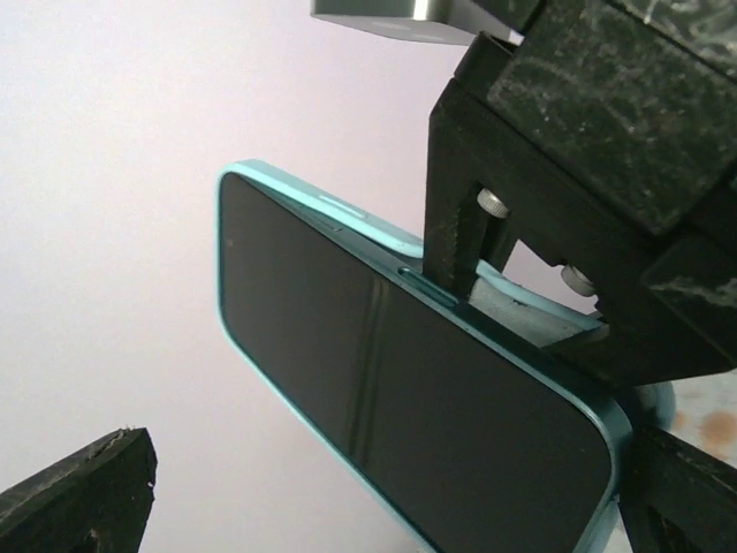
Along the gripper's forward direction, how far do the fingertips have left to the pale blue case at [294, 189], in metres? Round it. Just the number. 0.07
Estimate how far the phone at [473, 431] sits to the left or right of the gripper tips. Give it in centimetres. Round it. right: 2
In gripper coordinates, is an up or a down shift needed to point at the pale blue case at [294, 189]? up
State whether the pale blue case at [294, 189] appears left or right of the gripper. left
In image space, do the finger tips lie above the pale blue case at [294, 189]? no
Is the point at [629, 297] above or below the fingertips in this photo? above
